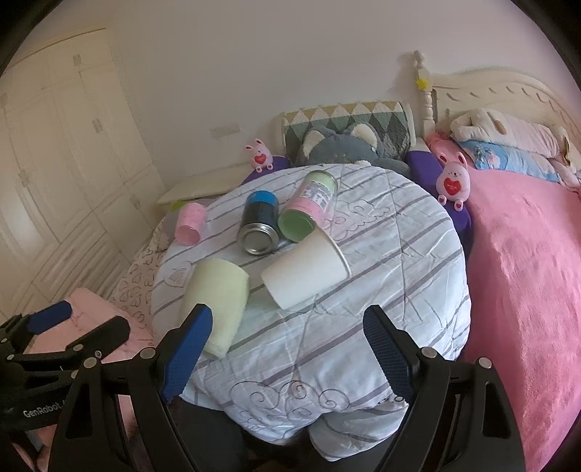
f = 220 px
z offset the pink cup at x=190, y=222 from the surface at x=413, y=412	37.4 cm
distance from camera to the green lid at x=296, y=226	34.1 cm
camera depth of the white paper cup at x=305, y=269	24.3 cm
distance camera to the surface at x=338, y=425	22.9 cm
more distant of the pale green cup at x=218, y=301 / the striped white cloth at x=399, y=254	the striped white cloth
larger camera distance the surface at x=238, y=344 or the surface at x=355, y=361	the surface at x=238, y=344
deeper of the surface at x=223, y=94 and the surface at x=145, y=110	the surface at x=145, y=110
